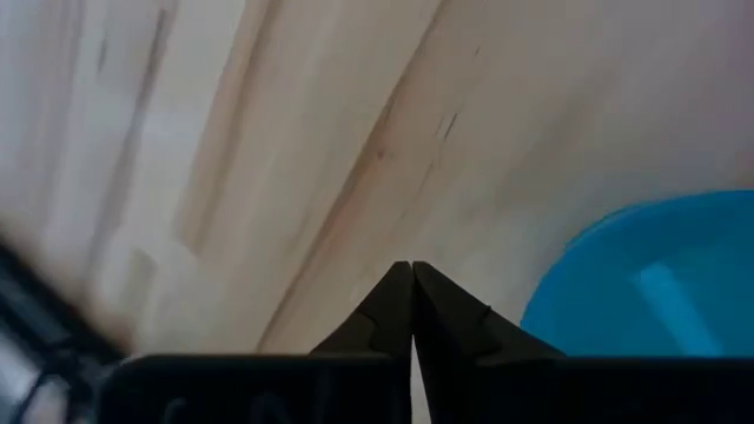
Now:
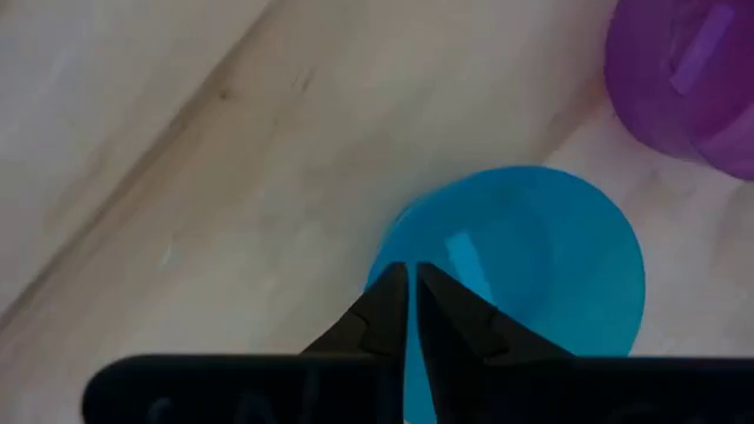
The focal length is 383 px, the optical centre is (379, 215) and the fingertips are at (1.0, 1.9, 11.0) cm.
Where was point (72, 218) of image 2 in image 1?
[291, 267]
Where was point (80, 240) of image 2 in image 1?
[298, 283]
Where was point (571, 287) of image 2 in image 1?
out of view
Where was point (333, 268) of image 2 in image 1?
[499, 299]
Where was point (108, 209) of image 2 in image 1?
[312, 258]
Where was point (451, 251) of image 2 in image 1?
[646, 284]
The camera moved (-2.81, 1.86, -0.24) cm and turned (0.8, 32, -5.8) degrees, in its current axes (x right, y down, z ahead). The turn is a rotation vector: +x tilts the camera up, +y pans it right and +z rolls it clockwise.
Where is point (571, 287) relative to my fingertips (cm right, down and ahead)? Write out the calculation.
In image 1: out of view, so can't triangulate
Depth ≈ 18.8 cm
Right of the camera = (x - centre x) · depth / focal length = (571 - 379) · 18.8 / 383 = 9.4 cm
Down from the camera = (y - centre y) · depth / focal length = (287 - 215) · 18.8 / 383 = 3.5 cm
From the fingertips = (right, down, depth) - fingertips = (9.4, 3.5, 18.8) - (1.0, 1.9, 11.0) = (8.4, 1.6, 7.8) cm
Between the fingers? no
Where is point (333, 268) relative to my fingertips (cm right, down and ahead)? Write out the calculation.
In image 1: (499, 299)
Lens distortion: small
Corrected for the turn = (499, 299) rotated by (-0.8, -32, 5.8) degrees = (270, 305)
Parallax in x = 270 - 333 = -63 px
Pixels from centre = 270 - 379 = -109 px
Depth = (focal length · move right - pixels from centre · move ahead) / parallax = (383 · (-2.81) - (-109) · (-0.24)) / (-63) = (-1076.23 - 26.16) / (-63) = -1102.39 / (-63) = 17.5 cm
Right of the camera = (x - centre x) · depth / focal length = (333 - 379) · 17.5 / 383 = -2.1 cm
Down from the camera = (y - centre y) · depth / focal length = (268 - 215) · 17.5 / 383 = 2.4 cm
From the fingertips = (right, down, depth) - fingertips = (-2.1, 2.4, 17.5) - (1.0, 1.9, 11.0) = (-3.1, 0.5, 6.5) cm
Between the fingers? no
